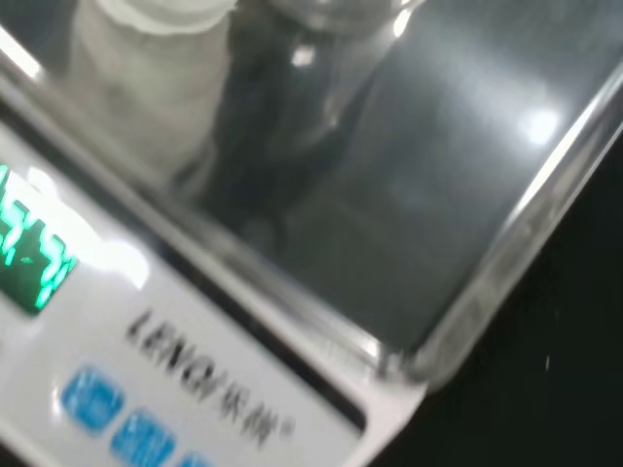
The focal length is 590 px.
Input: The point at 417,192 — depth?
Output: About 13.4 centimeters.
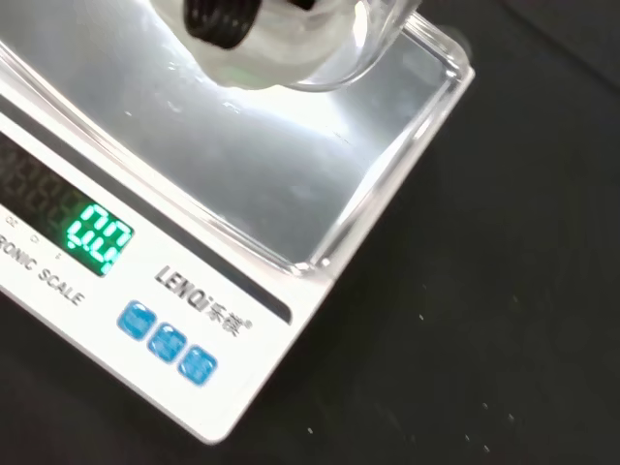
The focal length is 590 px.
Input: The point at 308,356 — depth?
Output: About 30.1 centimeters.
